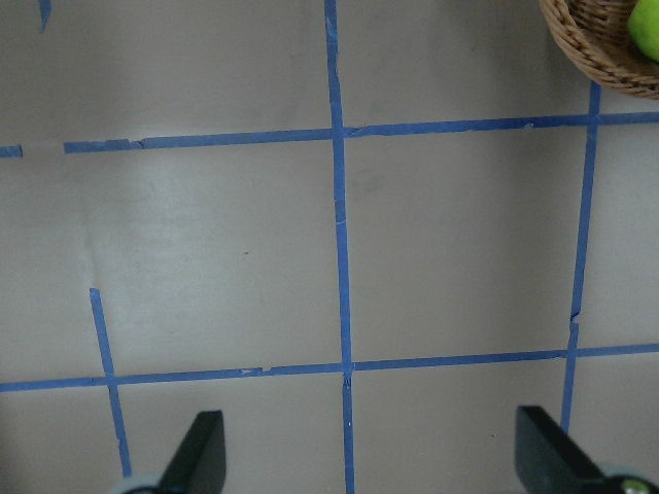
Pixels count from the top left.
Query: From this vantage point, how far off is the apple at pixel column 644, row 20? In m, please.
Result: 0.361
Query: Checking alignment with the apple at pixel column 644, row 20: does the arm go left or right?
Result: right
Query: What's the vertical misalignment between the gripper heading and the apple at pixel column 644, row 20, seen in the wrist cam? In m, please. Positive means down.
Result: -0.207
